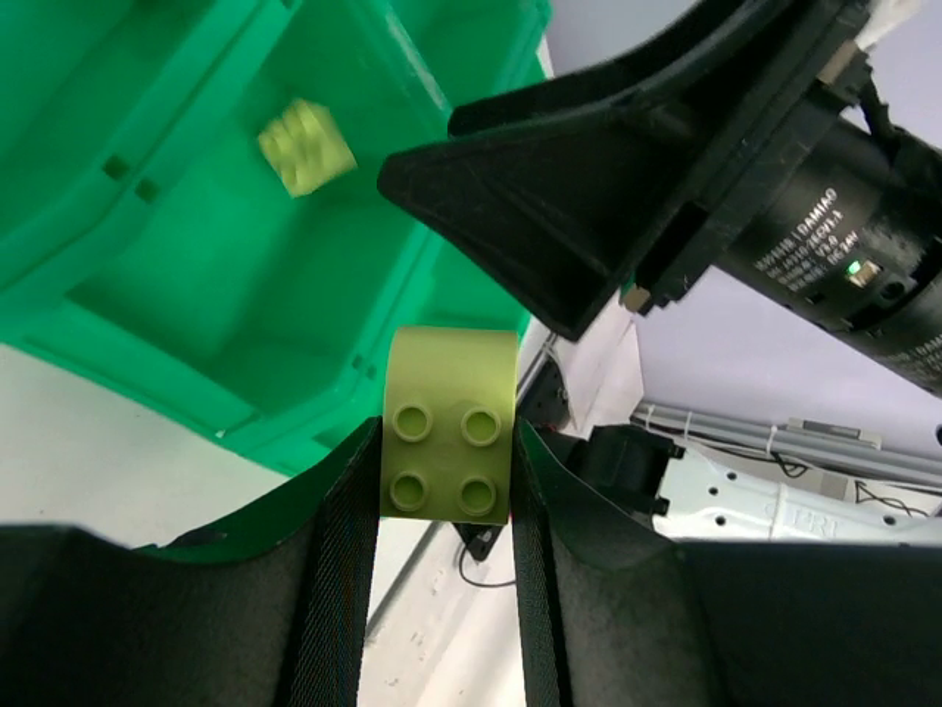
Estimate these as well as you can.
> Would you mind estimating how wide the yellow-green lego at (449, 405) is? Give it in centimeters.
Around 3.0 cm.
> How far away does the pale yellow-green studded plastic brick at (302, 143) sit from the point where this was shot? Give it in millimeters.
Around 274 mm.
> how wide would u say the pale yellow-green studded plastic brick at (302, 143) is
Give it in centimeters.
Around 3.6 cm.
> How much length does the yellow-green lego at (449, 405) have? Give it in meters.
Around 0.045 m.
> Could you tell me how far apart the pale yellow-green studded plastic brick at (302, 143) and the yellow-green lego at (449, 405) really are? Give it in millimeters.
Around 195 mm.
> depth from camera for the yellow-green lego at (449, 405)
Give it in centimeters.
Around 13.5 cm.
